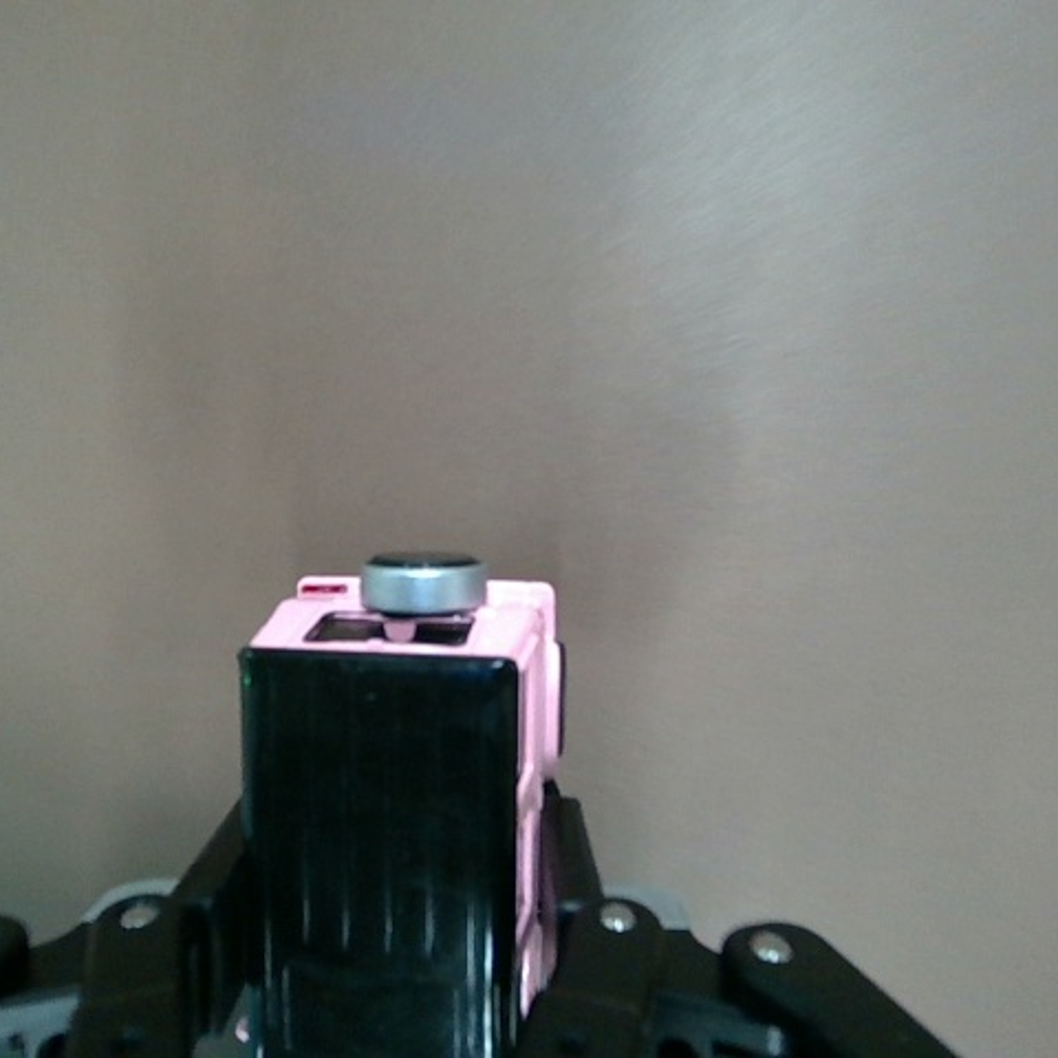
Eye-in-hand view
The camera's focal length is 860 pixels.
<question>distance from camera to the round grey knob at (402, 583)?</question>
<answer>From the viewpoint of this photo, the round grey knob at (402, 583) is 13.4 cm away.</answer>
<question>How long is the round grey knob at (402, 583), as best you can tell?</question>
<answer>The span of the round grey knob at (402, 583) along its longest direction is 2.0 cm.</answer>
